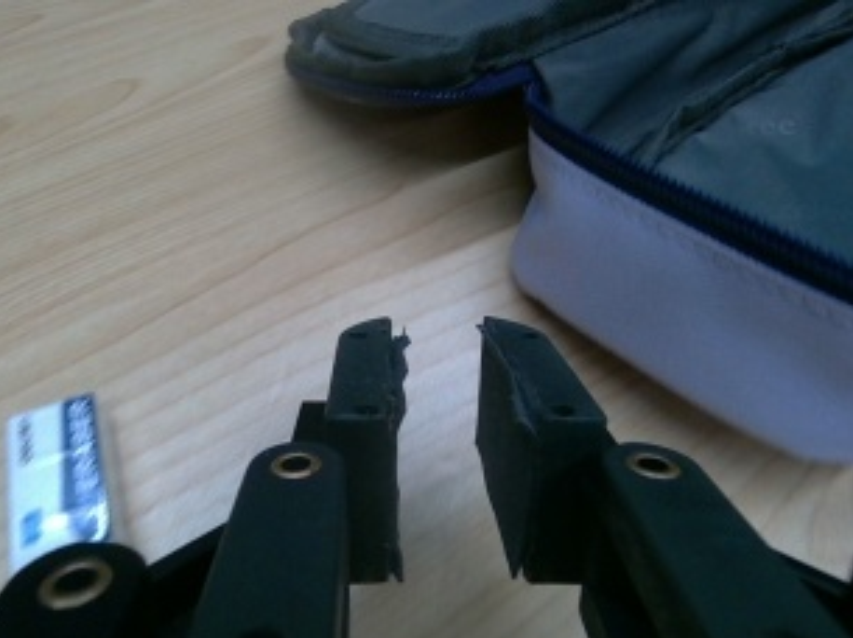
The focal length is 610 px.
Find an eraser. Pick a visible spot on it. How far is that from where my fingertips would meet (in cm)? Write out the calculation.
Where the fingertips would meet: pixel (429, 376), depth ≈ 11.4 cm
Eraser: pixel (57, 465), depth ≈ 11.6 cm
Ahead = object depth - fingertip depth = 11.6 - 11.4 = 0.2 cm
Right of the fingertips ≈ -7.1 cm
Down from the fingertips ≈ 1.7 cm
Total distance = √(ahead² + right² + down²) = √(0.2² + (-7.1)² + 1.7²) = 7.3 cm
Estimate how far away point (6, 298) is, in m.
0.154
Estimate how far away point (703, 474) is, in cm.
6.8
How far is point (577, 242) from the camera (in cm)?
12.9
